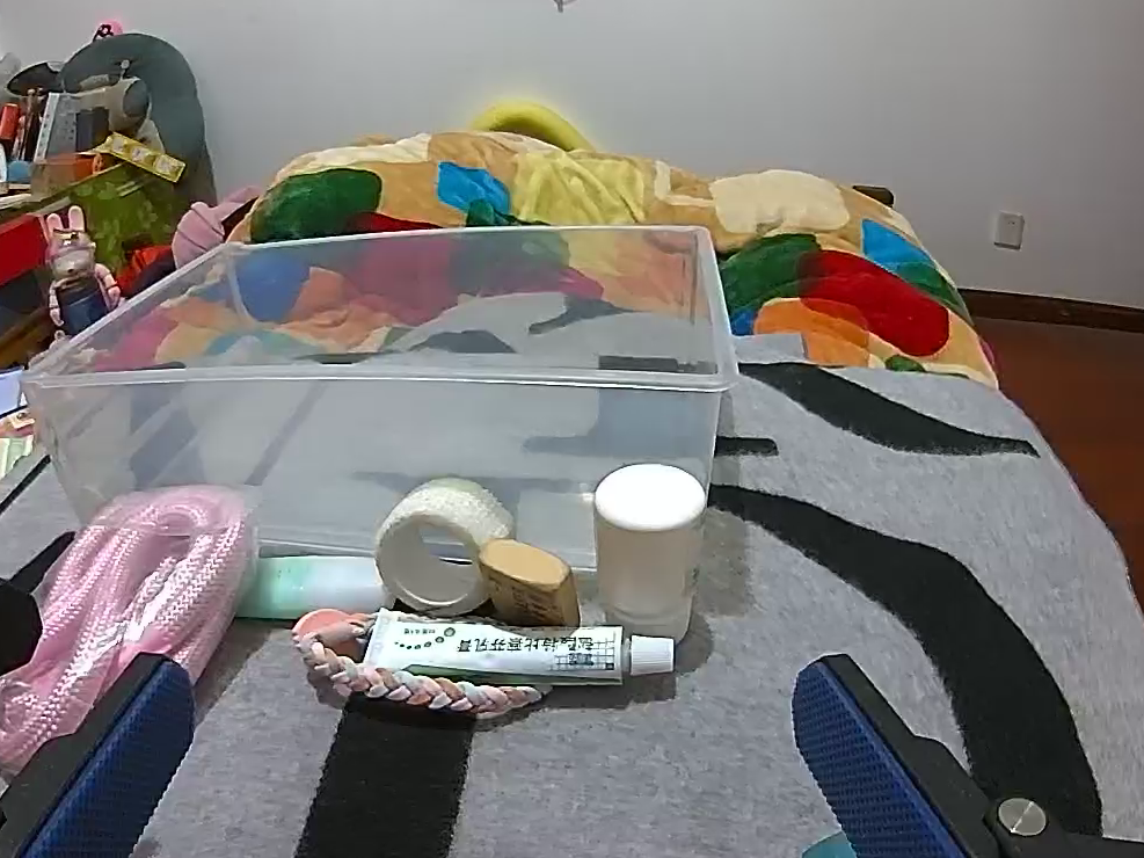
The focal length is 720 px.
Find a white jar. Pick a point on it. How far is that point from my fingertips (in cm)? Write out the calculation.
Where the fingertips would meet: pixel (492, 662), depth ≈ 12.9 cm
White jar: pixel (649, 547), depth ≈ 17.4 cm
Ahead = object depth - fingertip depth = 17.4 - 12.9 = 4.5 cm
Right of the fingertips ≈ 3.9 cm
Down from the fingertips ≈ -1.6 cm
Total distance = √(ahead² + right² + down²) = √(4.5² + 3.9² + (-1.6)²) = 6.2 cm
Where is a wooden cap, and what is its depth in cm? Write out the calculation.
Location: (531, 571)
Edge pixels: (485, 582), (576, 582)
Span in the image = 576 - 485 = 91 px
Physical span ≈ 2.4 cm
Distance from the camera = focal length · physical span / span in the image = 720 · 2.4 / 91 = 19.0 cm
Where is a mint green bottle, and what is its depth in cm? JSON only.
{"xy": [307, 588], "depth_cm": 22.0}
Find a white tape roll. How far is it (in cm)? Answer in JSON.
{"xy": [441, 547], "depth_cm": 20.3}
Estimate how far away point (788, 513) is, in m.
0.241
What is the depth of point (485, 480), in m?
0.218
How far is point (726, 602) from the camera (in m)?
0.209
